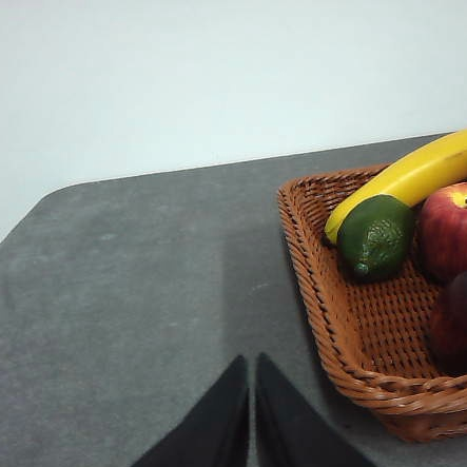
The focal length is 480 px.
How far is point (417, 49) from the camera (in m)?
0.665
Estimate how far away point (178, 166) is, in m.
0.718
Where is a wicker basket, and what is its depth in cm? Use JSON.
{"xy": [367, 326], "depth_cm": 33.3}
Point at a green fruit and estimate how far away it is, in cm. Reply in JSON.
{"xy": [376, 231], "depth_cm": 35.2}
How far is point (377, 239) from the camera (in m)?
0.349
